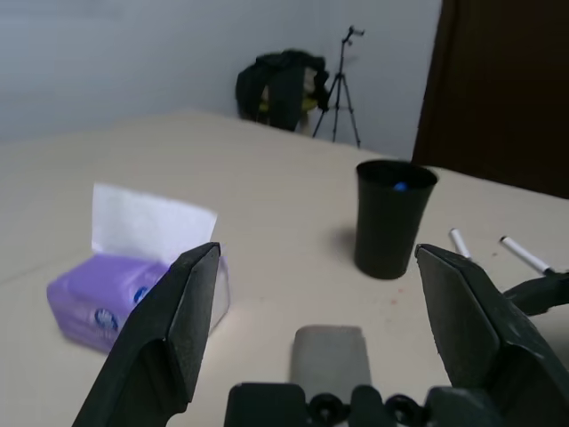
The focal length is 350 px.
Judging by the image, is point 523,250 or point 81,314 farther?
point 523,250

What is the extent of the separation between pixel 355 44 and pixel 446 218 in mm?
1982

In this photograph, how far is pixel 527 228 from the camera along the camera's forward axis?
487mm

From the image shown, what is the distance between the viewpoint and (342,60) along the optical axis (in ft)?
7.337

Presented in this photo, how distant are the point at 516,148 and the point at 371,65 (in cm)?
96.3

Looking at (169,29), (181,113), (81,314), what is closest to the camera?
(81,314)

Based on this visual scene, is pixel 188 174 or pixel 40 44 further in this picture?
pixel 40 44

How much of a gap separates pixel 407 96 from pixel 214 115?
57.00 inches

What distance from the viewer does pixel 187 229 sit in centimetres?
28.8

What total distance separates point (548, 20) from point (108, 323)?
1.938m

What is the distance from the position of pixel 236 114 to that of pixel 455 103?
1.179 metres

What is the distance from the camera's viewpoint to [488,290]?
85 mm

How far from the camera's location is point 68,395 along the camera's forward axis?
0.259 m

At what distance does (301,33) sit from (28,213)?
200.8 cm

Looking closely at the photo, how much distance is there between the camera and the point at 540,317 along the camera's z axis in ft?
1.102

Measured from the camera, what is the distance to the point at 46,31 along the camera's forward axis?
3.834 feet

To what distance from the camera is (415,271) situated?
398 millimetres

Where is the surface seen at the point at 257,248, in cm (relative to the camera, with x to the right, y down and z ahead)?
(-3.4, 4.4, 43.6)

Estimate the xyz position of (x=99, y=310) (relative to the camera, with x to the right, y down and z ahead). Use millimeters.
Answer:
(-143, 74, 266)

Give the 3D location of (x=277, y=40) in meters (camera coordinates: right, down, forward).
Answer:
(-0.040, -0.995, 1.989)

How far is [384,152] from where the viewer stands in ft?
7.666

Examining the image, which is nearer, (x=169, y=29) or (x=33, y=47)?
(x=33, y=47)

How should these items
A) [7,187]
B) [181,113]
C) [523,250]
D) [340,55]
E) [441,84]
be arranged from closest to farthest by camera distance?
[523,250], [7,187], [181,113], [441,84], [340,55]
